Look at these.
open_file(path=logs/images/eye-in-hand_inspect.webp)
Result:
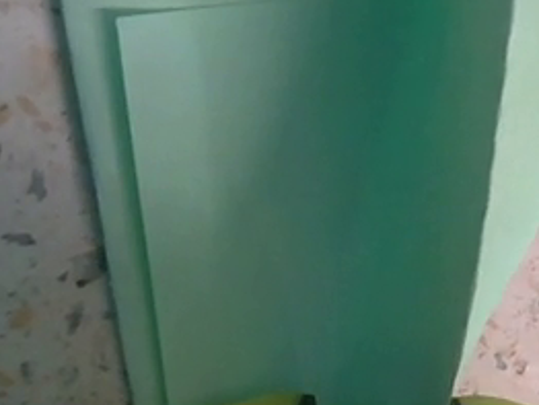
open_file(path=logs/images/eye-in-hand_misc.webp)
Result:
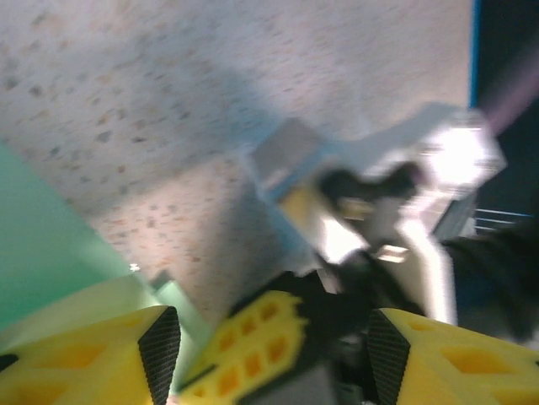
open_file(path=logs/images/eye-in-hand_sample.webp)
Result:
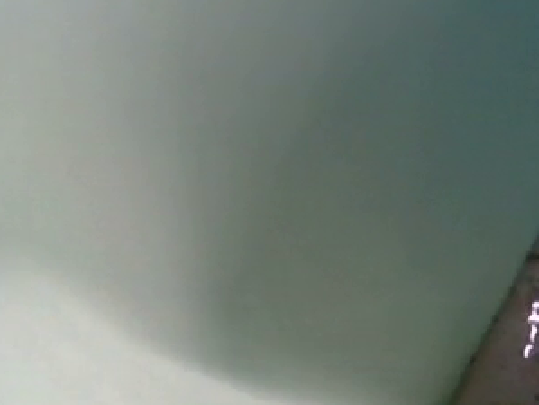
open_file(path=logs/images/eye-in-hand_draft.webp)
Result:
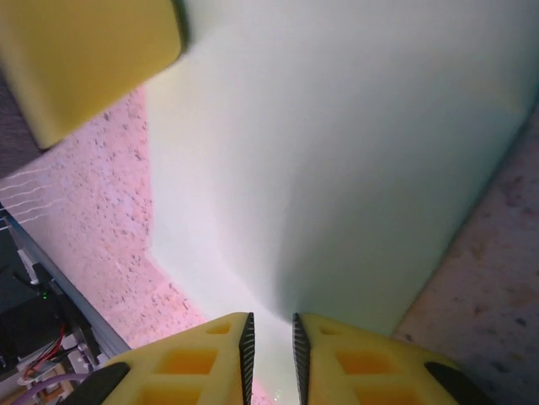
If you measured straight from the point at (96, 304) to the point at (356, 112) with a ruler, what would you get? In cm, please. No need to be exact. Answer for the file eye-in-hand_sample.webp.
6

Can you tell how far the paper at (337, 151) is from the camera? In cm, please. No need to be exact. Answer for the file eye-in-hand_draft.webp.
6

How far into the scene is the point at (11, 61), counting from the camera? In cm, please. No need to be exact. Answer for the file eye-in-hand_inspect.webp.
8

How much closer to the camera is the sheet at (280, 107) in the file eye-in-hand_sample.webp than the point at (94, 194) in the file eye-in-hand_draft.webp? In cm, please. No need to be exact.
10

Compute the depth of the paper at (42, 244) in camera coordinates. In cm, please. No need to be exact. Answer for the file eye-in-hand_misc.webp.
10

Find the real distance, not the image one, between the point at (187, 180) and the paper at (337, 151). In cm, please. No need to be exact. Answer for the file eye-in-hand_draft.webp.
6

